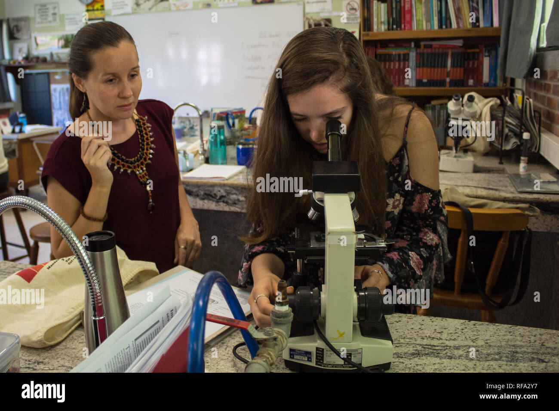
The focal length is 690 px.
For my lab report, what is the width of the woman with dark hair located at (x=368, y=143), in m? 0.39
Along whichever side is longest, how long is the microscope located at (x=341, y=296), in m? 0.40
What depth does the camera see the microscope located at (x=341, y=296) at, in m? 1.09
camera to the woman with dark hair located at (x=368, y=143) distance pls
(Unit: m) 1.40
